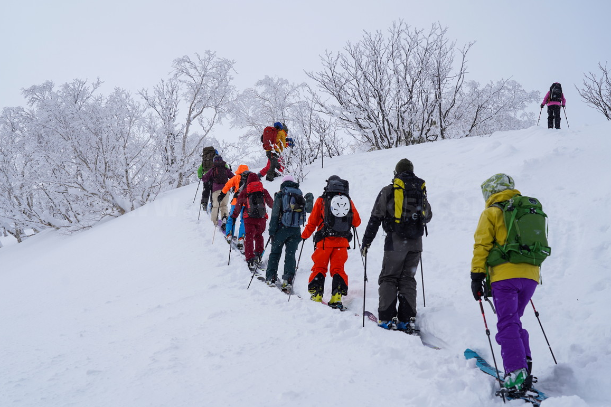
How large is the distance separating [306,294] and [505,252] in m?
3.15

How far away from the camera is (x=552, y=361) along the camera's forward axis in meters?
3.27

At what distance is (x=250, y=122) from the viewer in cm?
1723

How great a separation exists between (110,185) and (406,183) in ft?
39.4

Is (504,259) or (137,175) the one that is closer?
(504,259)

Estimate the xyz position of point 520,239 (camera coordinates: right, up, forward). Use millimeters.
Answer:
(1768, -300, 2813)

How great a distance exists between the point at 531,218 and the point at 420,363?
161 cm

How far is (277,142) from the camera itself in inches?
415

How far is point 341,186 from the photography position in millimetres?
4984

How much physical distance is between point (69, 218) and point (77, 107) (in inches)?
171

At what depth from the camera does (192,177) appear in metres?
18.7

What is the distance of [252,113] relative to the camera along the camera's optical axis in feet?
57.7

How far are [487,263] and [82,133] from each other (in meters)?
13.8

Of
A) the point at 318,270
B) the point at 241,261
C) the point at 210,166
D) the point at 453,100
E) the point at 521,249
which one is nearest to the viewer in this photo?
the point at 521,249

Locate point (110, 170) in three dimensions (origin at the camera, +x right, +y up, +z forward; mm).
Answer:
(-7486, 1274, 12732)

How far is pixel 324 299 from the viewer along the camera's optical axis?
521 cm

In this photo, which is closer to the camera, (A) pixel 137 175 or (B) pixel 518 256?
(B) pixel 518 256

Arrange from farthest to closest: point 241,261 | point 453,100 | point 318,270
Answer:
point 453,100 > point 241,261 > point 318,270

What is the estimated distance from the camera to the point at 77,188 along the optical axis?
12.3 meters

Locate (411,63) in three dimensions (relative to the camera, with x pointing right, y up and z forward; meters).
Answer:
(4.34, 5.79, 14.07)

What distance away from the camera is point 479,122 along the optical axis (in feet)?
53.8

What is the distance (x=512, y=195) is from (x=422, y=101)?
12.3 m

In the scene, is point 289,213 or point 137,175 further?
point 137,175
